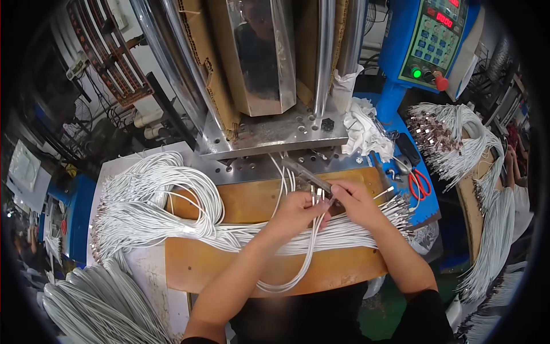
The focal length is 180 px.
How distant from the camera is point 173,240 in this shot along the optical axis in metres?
0.36

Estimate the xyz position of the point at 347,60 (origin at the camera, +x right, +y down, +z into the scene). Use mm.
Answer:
(149, -220, 270)

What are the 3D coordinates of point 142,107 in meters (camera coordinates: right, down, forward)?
(-0.913, -0.462, 0.932)

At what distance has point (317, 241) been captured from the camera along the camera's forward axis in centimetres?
31.9

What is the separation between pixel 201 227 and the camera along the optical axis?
0.32m

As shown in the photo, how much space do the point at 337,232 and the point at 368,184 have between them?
0.478 ft

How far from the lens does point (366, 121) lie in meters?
0.41

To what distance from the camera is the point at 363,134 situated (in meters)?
0.41

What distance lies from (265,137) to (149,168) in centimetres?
38.6

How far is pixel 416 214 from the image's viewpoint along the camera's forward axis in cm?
30.9

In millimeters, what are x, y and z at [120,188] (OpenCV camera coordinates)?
(-516, 55, 433)

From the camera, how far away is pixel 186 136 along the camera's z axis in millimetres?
424

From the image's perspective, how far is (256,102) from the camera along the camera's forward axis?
26.3cm

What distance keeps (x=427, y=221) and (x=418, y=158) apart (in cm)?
17.8

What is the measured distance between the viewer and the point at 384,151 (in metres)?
0.39

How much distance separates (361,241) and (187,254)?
38.1 centimetres
